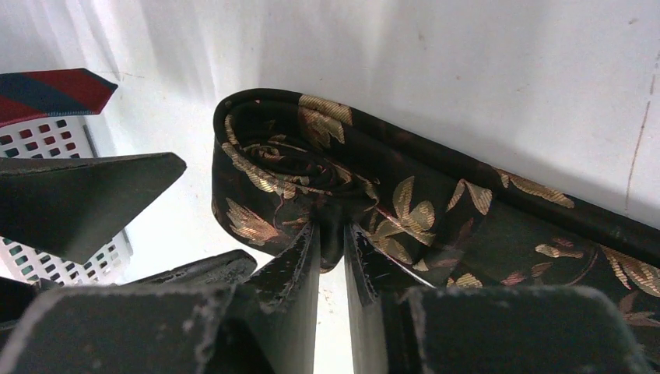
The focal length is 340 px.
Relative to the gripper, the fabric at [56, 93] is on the left.
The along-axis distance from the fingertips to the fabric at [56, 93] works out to 0.112 m.
